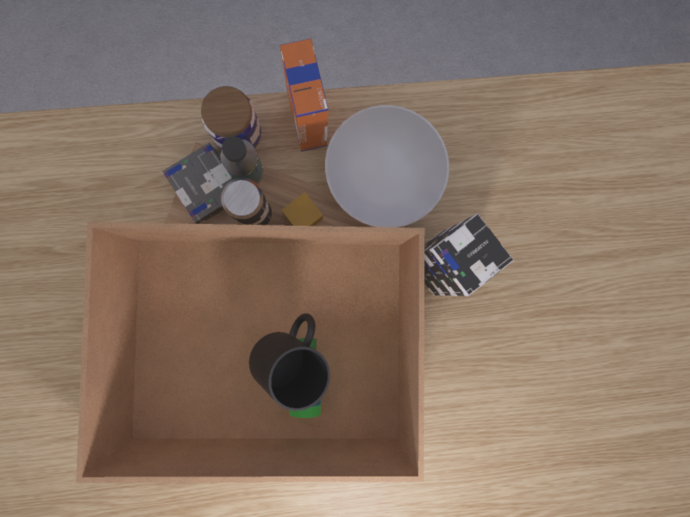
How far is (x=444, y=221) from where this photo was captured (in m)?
0.833

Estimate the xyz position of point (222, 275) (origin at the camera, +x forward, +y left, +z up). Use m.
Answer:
(0.810, 0.183, -0.025)

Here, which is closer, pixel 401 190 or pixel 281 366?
pixel 281 366

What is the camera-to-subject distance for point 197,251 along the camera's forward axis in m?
0.810

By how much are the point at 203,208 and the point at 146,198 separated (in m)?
0.096

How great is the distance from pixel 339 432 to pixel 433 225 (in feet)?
1.119

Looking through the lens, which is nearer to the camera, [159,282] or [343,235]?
[343,235]

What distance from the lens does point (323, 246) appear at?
81.9cm

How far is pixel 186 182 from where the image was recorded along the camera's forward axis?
0.791 metres

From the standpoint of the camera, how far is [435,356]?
2.689 ft

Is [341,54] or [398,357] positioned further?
[341,54]

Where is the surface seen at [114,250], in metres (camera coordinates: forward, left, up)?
(0.709, 0.300, 0.011)

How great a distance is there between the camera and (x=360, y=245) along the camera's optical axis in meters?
0.822

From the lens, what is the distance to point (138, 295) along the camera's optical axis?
802 mm

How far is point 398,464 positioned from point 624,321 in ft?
1.390

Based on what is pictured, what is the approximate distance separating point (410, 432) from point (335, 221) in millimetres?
322

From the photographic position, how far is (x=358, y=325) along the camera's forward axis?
0.814 metres
